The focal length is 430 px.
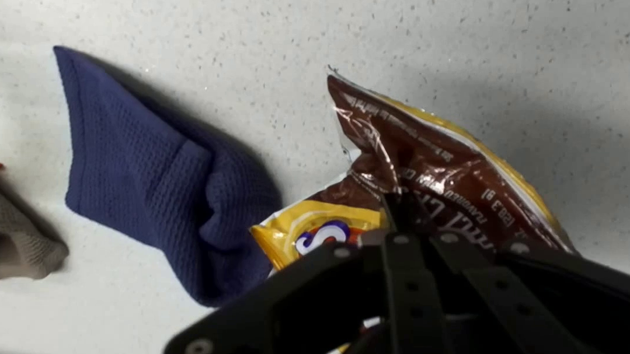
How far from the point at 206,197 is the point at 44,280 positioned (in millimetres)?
315

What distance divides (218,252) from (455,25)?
0.222m

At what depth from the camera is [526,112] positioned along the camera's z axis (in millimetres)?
270

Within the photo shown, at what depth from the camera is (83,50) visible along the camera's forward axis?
325 mm

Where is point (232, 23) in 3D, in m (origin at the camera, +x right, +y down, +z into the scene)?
(-0.055, -0.103, 0.288)

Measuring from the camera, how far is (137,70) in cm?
32.3

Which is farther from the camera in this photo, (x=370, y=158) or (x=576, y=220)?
(x=576, y=220)

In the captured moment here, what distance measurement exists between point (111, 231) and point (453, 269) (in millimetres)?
391

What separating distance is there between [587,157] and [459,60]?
0.106 meters

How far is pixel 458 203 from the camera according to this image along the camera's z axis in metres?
0.151

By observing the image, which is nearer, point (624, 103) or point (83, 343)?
point (624, 103)

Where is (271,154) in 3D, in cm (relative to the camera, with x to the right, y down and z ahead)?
(-3.4, -1.7, 33.3)

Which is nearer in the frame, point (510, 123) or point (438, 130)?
point (438, 130)

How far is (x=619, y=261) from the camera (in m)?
0.309

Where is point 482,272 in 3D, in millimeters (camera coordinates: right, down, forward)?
(41, 23, 104)

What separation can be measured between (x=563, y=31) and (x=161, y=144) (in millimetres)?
258

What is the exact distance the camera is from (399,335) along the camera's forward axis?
8.2 cm

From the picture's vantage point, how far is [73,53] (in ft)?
1.059

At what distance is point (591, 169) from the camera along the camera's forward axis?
0.914 feet

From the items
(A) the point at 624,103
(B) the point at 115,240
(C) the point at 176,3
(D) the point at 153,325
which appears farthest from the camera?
(D) the point at 153,325

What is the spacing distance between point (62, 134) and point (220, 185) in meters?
0.178

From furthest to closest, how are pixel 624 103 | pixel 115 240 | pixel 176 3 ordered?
1. pixel 115 240
2. pixel 176 3
3. pixel 624 103

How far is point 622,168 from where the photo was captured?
27.3cm
